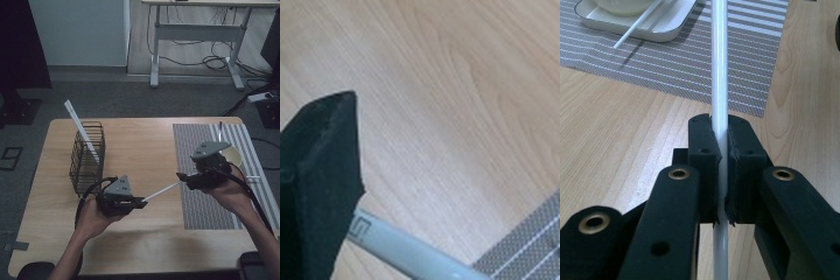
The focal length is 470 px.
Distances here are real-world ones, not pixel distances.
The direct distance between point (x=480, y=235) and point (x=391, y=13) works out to 173 mm.
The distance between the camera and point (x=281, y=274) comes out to 75 mm.
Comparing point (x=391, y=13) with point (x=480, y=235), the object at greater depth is point (x=391, y=13).
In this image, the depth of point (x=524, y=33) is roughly 355 mm.
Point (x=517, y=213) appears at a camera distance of 295 mm.
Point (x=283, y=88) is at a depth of 315 mm.
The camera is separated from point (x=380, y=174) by 297 mm.
